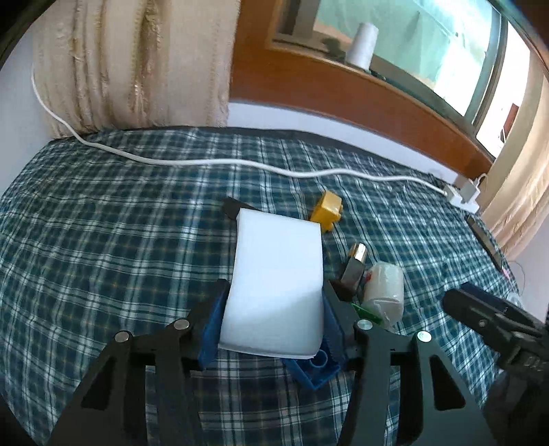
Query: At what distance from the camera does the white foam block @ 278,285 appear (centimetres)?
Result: around 10.6 centimetres
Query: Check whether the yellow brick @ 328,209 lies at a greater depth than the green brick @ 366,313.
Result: yes
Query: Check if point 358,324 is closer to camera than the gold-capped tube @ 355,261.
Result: yes
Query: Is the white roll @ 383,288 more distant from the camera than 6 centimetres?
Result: yes
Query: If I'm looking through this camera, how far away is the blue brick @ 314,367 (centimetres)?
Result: around 11.2 centimetres
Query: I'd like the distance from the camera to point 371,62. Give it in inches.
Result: around 12.8 inches
